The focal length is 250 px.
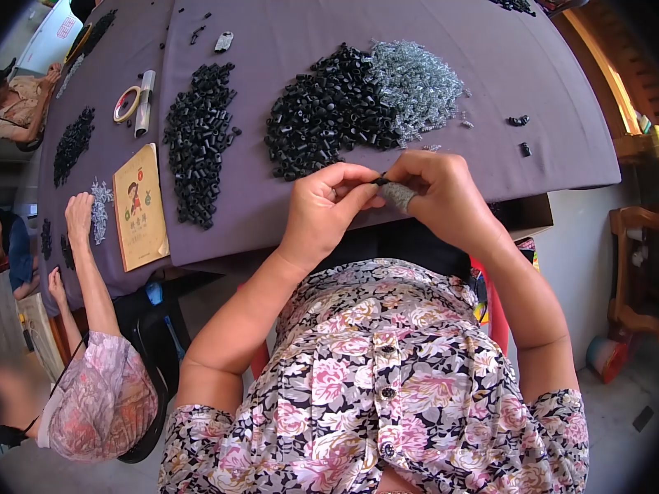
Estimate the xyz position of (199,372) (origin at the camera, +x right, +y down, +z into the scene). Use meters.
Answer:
(-0.157, 0.150, 0.248)

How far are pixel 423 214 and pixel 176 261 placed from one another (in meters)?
0.35

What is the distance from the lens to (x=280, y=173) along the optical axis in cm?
30.8

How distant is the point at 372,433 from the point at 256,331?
0.591 ft

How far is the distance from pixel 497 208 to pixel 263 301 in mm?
899

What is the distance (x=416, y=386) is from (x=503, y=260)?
14.2 cm

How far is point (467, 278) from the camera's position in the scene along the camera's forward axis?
388 millimetres

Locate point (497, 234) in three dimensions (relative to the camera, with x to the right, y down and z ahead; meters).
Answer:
(0.157, -0.014, 0.199)

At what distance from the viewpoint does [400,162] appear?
9.14 inches

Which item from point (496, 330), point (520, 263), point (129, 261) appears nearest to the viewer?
point (520, 263)

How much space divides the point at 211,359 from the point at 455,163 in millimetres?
339

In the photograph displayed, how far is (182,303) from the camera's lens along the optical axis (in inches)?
26.17

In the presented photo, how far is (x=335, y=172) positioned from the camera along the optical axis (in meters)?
0.24

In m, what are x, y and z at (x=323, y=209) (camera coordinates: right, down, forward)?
(-0.005, -0.035, 0.240)

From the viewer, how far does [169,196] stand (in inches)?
13.26

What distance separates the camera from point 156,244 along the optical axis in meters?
0.35

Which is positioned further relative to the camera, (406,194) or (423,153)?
(406,194)

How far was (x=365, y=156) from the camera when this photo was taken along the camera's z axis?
0.30m

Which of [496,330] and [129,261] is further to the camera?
[129,261]

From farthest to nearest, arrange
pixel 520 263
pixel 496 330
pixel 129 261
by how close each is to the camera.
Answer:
pixel 129 261, pixel 496 330, pixel 520 263

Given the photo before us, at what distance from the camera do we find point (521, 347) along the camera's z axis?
9.88 inches

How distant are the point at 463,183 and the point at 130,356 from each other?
762mm
